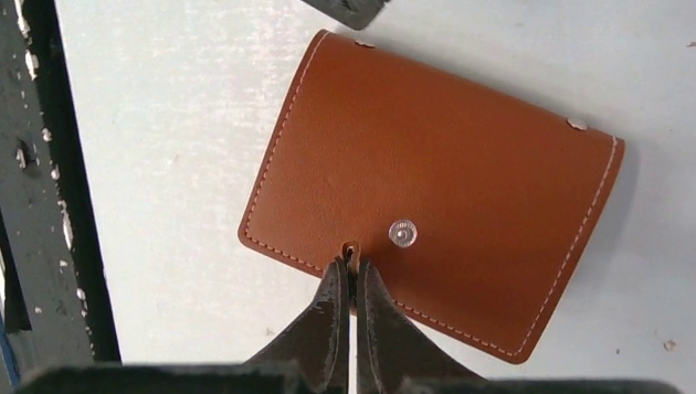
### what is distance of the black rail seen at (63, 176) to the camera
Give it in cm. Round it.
Depth: 22 cm.

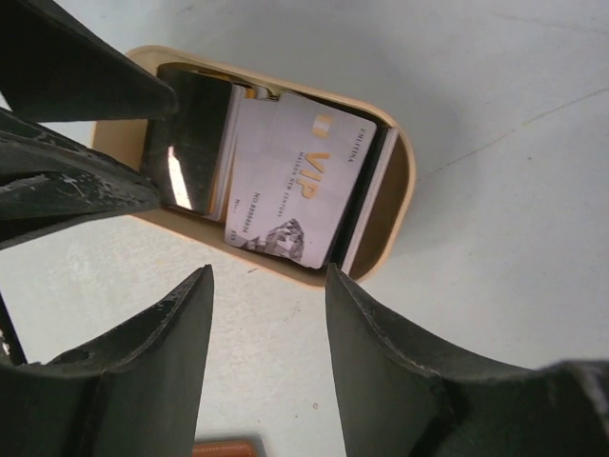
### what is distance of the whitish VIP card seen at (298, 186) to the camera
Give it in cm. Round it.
Depth: 23 cm.

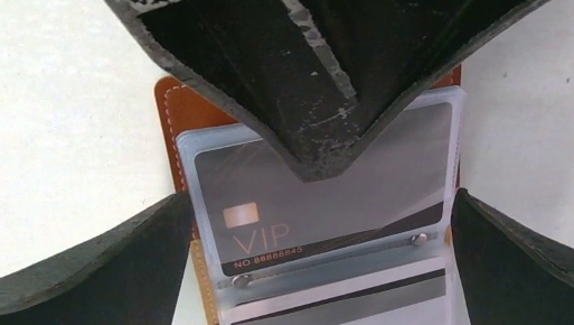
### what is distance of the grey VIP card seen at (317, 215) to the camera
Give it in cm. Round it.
Depth: 17 cm.

